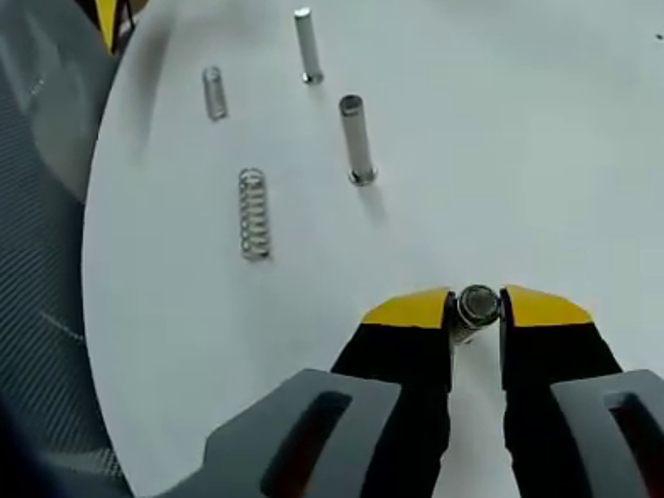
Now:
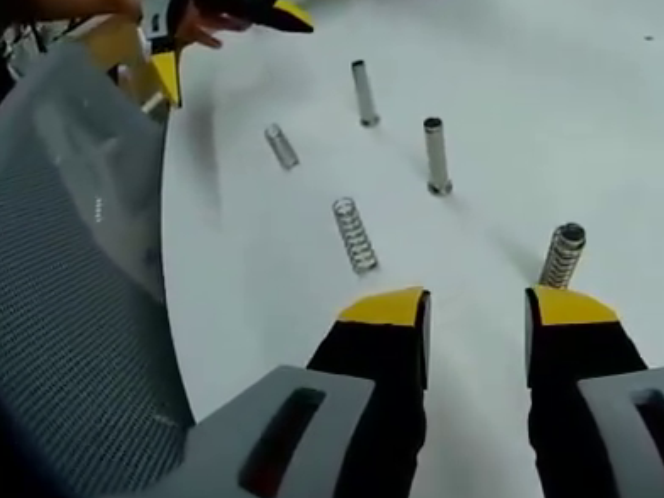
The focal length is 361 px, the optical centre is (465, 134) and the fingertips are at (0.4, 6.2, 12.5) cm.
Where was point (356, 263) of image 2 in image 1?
[248, 247]
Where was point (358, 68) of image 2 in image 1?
[303, 22]
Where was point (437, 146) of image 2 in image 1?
[357, 130]
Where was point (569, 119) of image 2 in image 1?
[543, 117]
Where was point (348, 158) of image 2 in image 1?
[277, 118]
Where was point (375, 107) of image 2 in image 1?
[319, 64]
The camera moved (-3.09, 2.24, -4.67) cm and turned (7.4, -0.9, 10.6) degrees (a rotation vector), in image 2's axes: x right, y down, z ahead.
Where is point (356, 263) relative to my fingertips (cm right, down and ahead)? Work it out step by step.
Match in image 1: (248, 247)
Lens distortion: too large to triangulate
Depth ≈ 19.7 cm
Right of the camera ≈ -6.4 cm
Down from the camera ≈ 7.7 cm
Offset = (right, down, depth) - fingertips = (-6.4, 7.7, 19.7) - (0.4, 6.2, 12.5) = (-6.8, 1.5, 7.2) cm
Between the fingers? no
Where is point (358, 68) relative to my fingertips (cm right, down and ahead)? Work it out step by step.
Match in image 1: (303, 22)
Lens distortion: too large to triangulate
Depth ≈ 26.4 cm
Right of the camera ≈ -8.2 cm
Down from the camera ≈ -5.0 cm
Offset = (right, down, depth) - fingertips = (-8.2, -5.0, 26.4) - (0.4, 6.2, 12.5) = (-8.6, -11.2, 13.9) cm
Between the fingers? no
